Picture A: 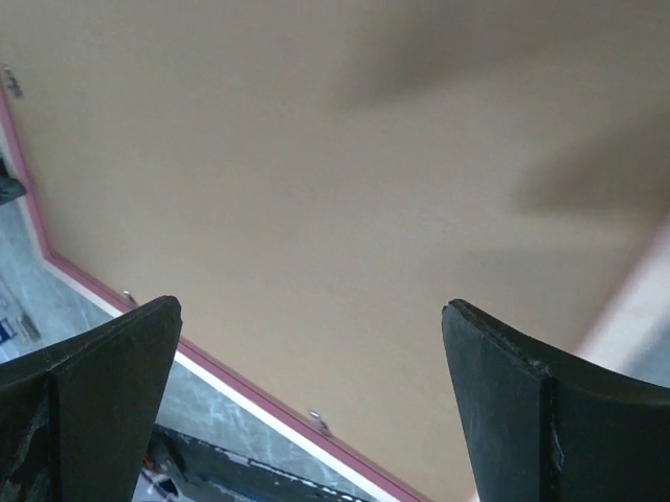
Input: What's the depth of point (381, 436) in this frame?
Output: 289 mm
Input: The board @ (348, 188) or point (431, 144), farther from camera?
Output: the board @ (348, 188)
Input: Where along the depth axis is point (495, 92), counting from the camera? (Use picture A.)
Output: 168 mm
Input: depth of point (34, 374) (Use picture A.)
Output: 80 mm
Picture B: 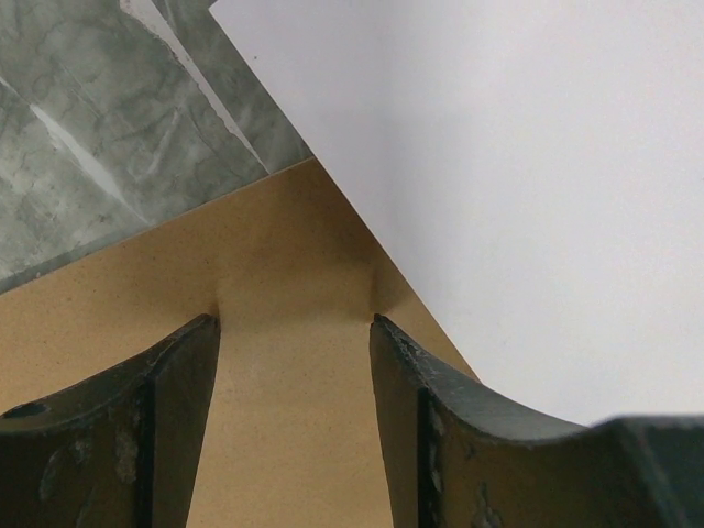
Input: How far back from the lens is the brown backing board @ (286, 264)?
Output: 148 mm
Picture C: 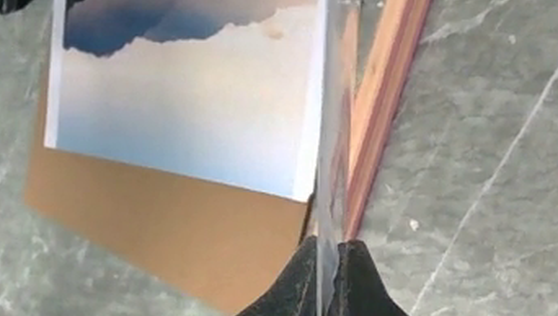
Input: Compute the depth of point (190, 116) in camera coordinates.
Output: 560 mm
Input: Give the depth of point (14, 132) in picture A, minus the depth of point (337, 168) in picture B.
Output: 212 mm
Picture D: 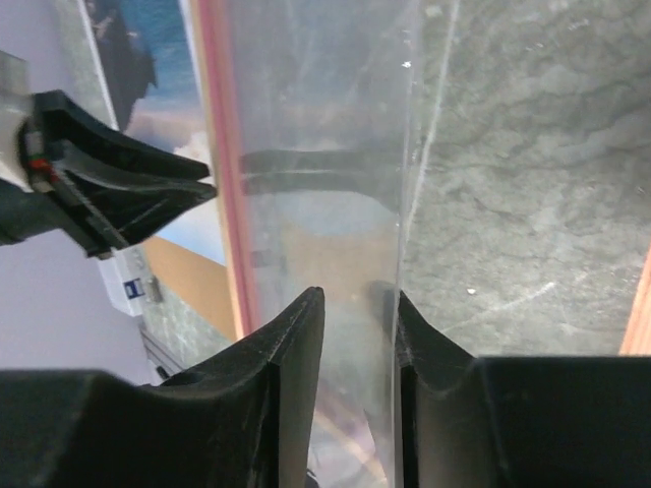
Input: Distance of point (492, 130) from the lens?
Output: 189 mm
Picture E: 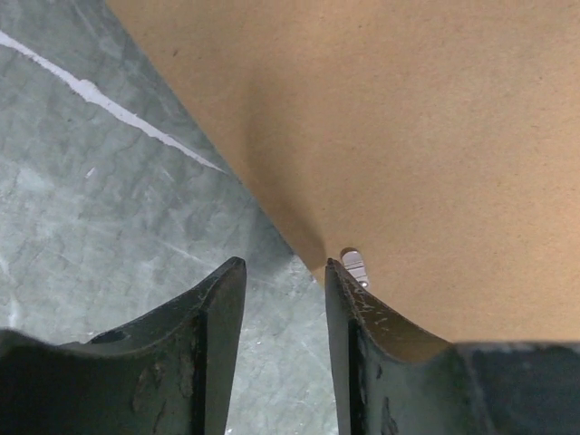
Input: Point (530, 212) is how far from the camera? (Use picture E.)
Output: 169 mm
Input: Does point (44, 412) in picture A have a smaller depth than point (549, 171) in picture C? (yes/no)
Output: yes
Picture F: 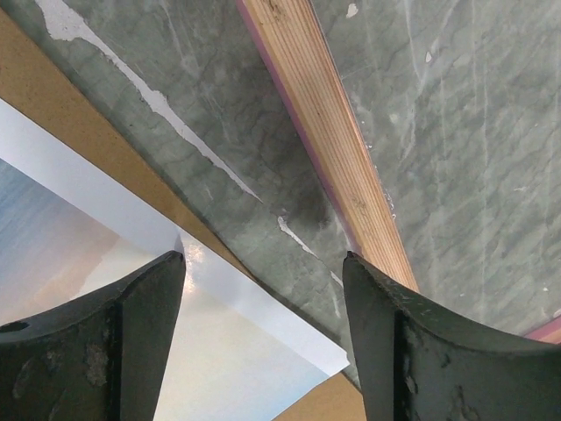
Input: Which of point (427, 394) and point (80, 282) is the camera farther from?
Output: point (80, 282)
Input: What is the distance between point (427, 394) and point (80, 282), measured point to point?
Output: 132 mm
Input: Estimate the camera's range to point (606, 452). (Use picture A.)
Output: 62 mm
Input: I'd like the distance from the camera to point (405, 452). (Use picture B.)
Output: 94 mm
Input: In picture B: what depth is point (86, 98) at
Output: 121 mm
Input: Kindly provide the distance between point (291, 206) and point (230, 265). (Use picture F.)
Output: 36 mm
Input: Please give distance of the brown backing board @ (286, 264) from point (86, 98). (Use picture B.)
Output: 73 mm
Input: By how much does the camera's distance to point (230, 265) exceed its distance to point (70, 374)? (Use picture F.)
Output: 93 mm
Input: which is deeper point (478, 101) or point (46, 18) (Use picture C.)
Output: point (46, 18)
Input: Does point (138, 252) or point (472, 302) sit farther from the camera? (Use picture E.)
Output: point (472, 302)
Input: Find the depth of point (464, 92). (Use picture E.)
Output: 150 mm
